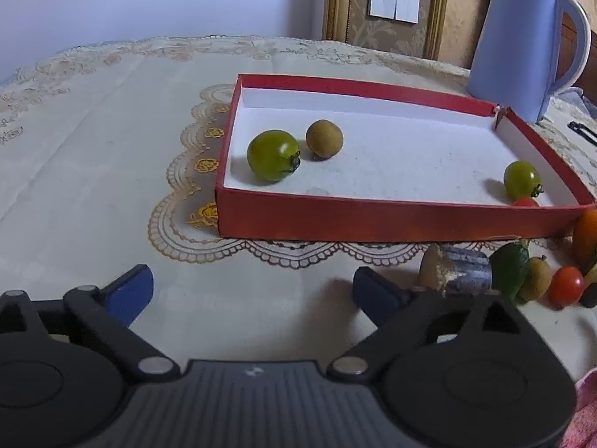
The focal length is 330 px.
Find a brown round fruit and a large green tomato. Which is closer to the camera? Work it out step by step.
Brown round fruit: at (324, 138), depth ≈ 23.1 cm
Large green tomato: at (273, 156), depth ≈ 20.2 cm
Comparison: 20.2 < 23.1
Answer: large green tomato
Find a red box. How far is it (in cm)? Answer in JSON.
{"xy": [352, 216], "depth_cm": 16.3}
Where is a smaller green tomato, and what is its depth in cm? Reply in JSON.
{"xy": [522, 179], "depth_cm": 20.0}
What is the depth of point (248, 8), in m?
0.830
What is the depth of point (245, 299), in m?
0.149
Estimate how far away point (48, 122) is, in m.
0.301
